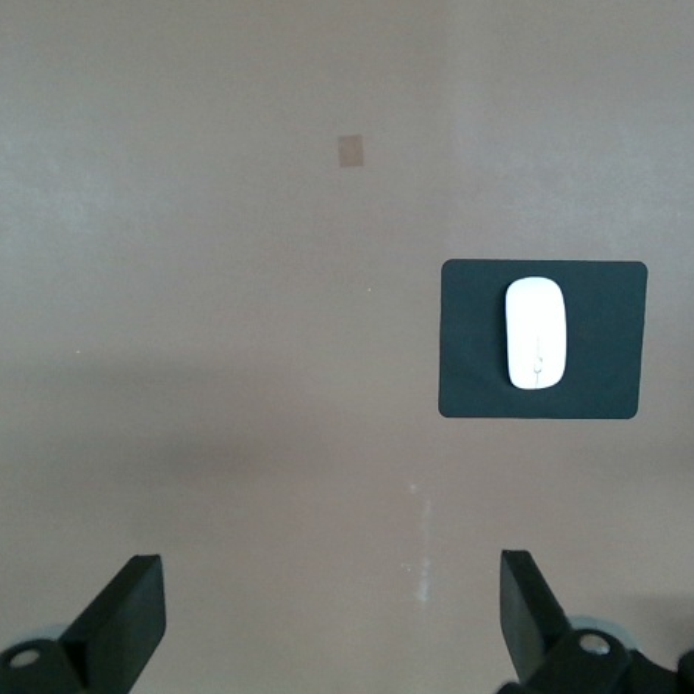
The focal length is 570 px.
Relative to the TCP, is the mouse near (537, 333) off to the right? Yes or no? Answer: Yes
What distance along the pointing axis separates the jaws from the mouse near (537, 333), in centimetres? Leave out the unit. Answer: 40.3
